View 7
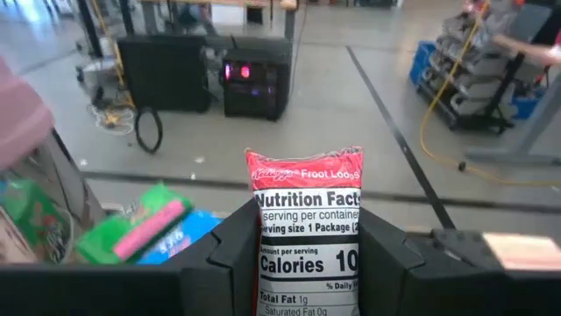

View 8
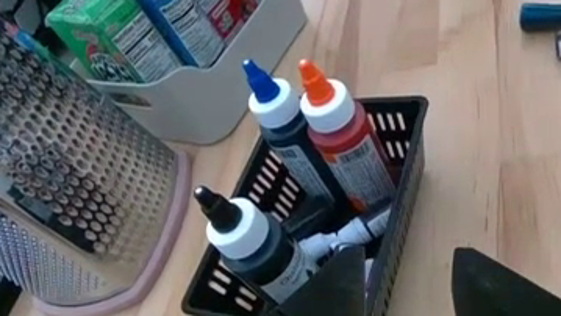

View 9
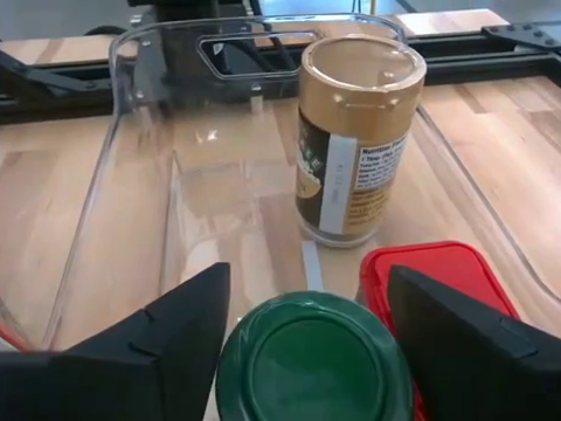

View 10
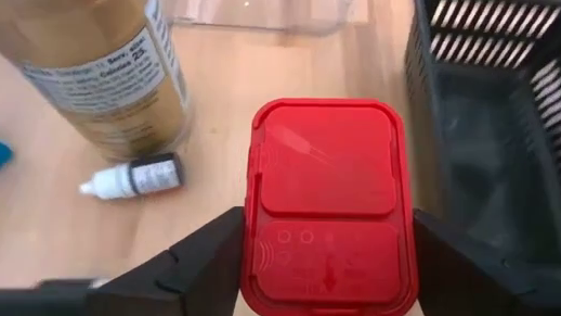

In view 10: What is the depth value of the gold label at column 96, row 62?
0.12m.

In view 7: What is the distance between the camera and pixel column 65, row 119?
2.19m.

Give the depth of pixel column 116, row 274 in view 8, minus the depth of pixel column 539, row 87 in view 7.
-2.04m.

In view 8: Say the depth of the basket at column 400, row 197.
0.27m.

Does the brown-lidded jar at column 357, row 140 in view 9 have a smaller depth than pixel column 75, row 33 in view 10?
No.

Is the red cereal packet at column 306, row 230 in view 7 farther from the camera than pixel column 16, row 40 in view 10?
No.

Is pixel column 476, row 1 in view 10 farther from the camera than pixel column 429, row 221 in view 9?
No.

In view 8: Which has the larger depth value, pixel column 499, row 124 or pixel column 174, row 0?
Pixel column 174, row 0.

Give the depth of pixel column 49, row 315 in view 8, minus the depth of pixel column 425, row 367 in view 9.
0.33m.

